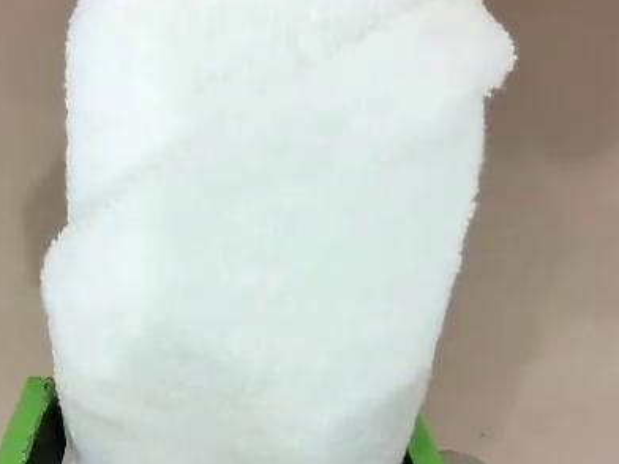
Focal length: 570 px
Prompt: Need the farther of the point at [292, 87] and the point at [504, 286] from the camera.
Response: the point at [504, 286]

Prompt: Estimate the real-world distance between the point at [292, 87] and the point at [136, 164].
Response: 1 inch

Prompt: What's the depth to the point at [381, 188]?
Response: 3 inches

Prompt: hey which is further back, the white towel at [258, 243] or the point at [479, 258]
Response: the point at [479, 258]

